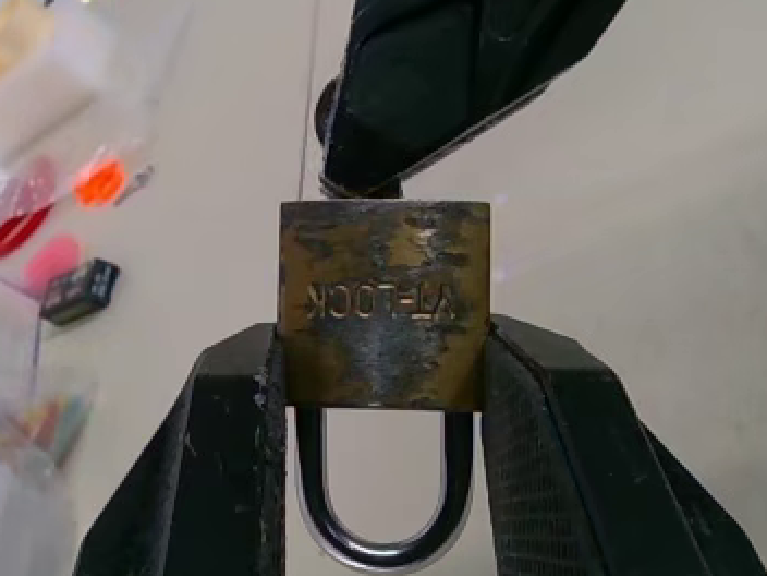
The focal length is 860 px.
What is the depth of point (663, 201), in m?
0.26
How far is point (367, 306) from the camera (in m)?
0.10
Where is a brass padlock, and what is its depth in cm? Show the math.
Pixel: (386, 304)
Opposite edges: (277, 306), (489, 306)
Apparent span = 489 - 277 = 212 px
True span ≈ 2.5 cm
Depth = focal length × true span / apparent span = 860 × 2.5 / 212 = 10.1 cm
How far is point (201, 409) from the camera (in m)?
0.08
